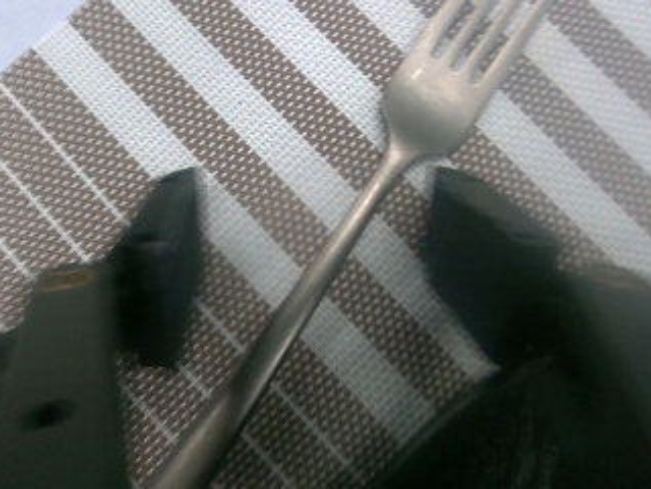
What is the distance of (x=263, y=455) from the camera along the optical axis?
0.100 meters

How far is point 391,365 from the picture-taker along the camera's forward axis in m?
0.106

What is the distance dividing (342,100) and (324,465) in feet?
0.288

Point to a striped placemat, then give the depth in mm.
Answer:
[9,174], 102 mm

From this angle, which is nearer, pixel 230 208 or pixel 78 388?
pixel 78 388

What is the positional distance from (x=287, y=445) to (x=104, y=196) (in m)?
0.074

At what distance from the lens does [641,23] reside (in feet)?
0.397

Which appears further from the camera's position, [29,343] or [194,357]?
[194,357]

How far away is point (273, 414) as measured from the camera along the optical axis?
0.333ft

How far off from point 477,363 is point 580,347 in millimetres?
43

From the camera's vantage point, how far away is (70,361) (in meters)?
0.055

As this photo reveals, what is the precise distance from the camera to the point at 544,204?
11.3 cm

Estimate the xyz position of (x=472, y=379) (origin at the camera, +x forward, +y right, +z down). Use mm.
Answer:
(107, 34, 32)

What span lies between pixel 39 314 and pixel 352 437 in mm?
72

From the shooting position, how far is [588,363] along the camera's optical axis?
0.065m

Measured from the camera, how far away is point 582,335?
0.068 m

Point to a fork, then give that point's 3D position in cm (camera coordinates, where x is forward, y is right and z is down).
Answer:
(334, 253), at (10.7, 0.2, 0.2)

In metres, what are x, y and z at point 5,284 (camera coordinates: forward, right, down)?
(0.099, -0.077, 0.009)

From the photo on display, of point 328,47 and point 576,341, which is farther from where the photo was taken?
point 328,47
